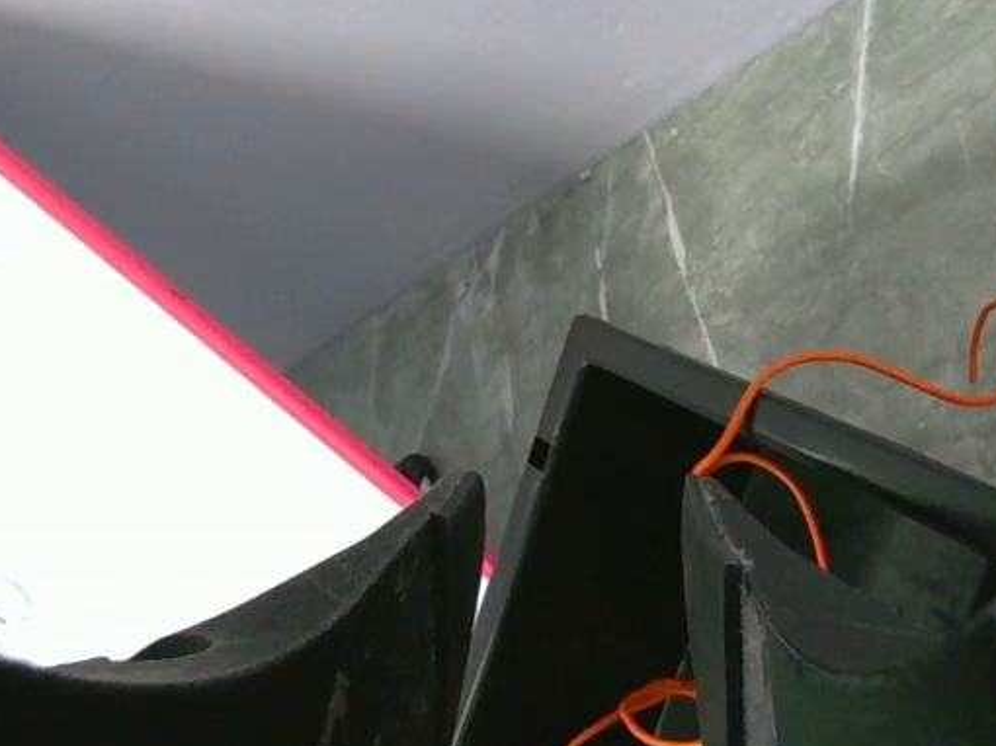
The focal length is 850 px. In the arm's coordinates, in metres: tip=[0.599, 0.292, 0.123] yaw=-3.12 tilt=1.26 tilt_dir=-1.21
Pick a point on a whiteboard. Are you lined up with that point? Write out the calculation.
Whiteboard: pixel (61, 477)
Where the gripper would land if it went straight down: (884, 536)
Offset right in the image ≈ -0.217 m
Offset up in the image ≈ 0.024 m
Image right, in the arm's axes = (cos(yaw), sin(yaw)) = (cos(-3.12), sin(-3.12)) = (-1.000, -0.022)
Image up, in the arm's axes = (-sin(yaw), cos(yaw)) = (0.022, -1.000)
Move = offset right × image right + offset up × image up = -0.217 × (-1.000, -0.022) + 0.024 × (0.022, -1.000) = (0.218, -0.019) m
Goal = tip + move = (0.599, 0.292) + (0.218, -0.019) = (0.817, 0.273) m
Length of the move = √(0.218² + (-0.019)²) = 0.219 m
Lined up (within 0.02 m)? 0.219 ≥ 0.02, so no
